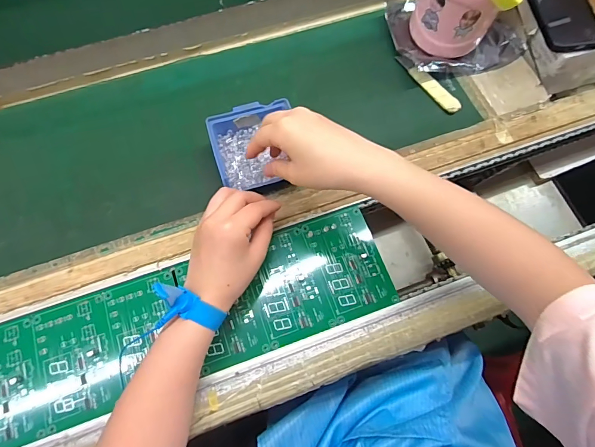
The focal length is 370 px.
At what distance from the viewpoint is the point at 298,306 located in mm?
416

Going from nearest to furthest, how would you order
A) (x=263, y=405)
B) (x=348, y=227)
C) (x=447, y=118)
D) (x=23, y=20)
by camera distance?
(x=263, y=405), (x=348, y=227), (x=447, y=118), (x=23, y=20)

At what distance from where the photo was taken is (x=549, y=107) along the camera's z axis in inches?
19.80

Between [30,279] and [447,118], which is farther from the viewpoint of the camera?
[447,118]

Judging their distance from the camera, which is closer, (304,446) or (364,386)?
(304,446)

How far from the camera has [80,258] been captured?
41.5 cm

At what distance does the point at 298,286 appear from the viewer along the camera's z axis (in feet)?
1.388

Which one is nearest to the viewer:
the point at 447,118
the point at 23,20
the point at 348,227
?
the point at 348,227

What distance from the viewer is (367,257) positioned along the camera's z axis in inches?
17.11

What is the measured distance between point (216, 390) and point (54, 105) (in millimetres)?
422

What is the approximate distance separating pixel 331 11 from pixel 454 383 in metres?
0.546

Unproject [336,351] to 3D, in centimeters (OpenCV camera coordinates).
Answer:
(4.1, 13.4, 39.1)

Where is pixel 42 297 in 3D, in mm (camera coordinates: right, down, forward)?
(-282, 82, 403)

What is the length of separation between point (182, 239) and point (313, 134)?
7.96 inches

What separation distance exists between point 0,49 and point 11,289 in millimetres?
2049

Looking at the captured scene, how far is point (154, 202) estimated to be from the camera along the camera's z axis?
1.484 feet

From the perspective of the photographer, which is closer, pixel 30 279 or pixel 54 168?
pixel 30 279

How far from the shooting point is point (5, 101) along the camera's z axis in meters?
0.483

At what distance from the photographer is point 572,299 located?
1.002 ft

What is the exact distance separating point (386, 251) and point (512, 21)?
361 millimetres

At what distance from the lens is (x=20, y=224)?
438 millimetres

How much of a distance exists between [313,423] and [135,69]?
20.81 inches

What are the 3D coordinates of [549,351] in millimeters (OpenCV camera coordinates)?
(209, 106, 311)
